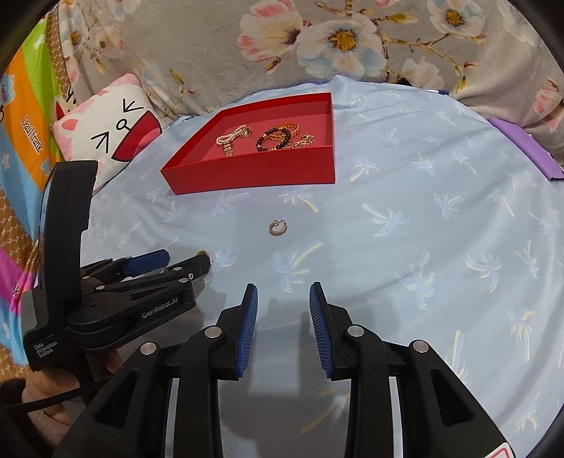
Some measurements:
[request] distance from camera to the point at (220,195)? Use inches.
[reply] Roughly 10.9 in
[request] What distance is the point at (283,154) from the camera at? Use inches.
[reply] Roughly 8.8 in
[request] Which is nearer in depth, the point at (209,170) or the point at (396,242)?
[reply] The point at (396,242)
[request] Tell me how far into the scene the point at (127,314) sits, measured from the camera. Use inches.
[reply] Roughly 3.4 in
[request] How far is the point at (301,73) from where the picture was taken? Use inches.
[reply] Roughly 18.0 in
[request] From the camera, how far is the point at (220,209)? Use inches.
[reply] Roughly 10.1 in
[request] Estimate, in the real 3D scene, the distance from the point at (220,195) to the point at (209,170). Use inches.
[reply] Roughly 1.5 in
